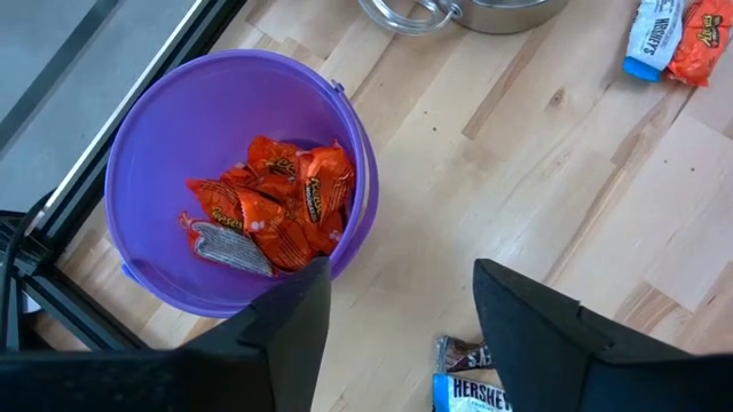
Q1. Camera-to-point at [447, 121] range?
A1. The camera is 305 mm from the point at [447, 121].

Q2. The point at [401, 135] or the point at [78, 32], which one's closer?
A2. the point at [401, 135]

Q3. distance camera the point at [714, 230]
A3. The camera is 276 mm from the point at [714, 230].

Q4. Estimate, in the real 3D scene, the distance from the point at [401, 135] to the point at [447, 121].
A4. It's about 39 mm.

